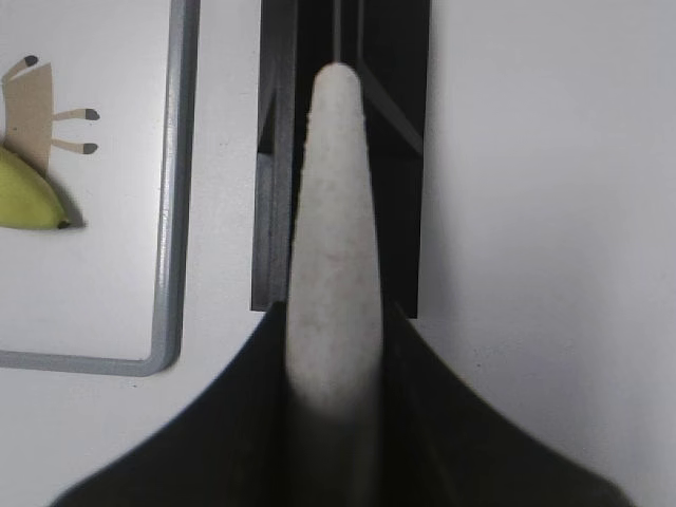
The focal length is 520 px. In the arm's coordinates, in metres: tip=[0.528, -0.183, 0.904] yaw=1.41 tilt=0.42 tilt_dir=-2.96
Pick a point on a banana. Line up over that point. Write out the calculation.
Banana: at (29, 203)
Going straight down, the gripper lands at: (335, 343)
Gap right in the picture ≈ -0.145 m
Gap up in the picture ≈ 0.035 m
Picture right, in the arm's axes = (cos(yaw), sin(yaw)) = (cos(1.41), sin(1.41)) = (0.160, 0.987)
Picture up, in the arm's axes = (-sin(yaw), cos(yaw)) = (-0.987, 0.160)
Move = gap right × picture right + gap up × picture up = -0.145 × (0.160, 0.987) + 0.035 × (-0.987, 0.160) = (-0.058, -0.138) m
Goal = tip + move = (0.528, -0.183) + (-0.058, -0.138) = (0.470, -0.321) m
Distance to move = √((-0.058)² + (-0.138)²) = 0.150 m
Already lined up (within 0.02 m)? 0.150 ≥ 0.02, so no
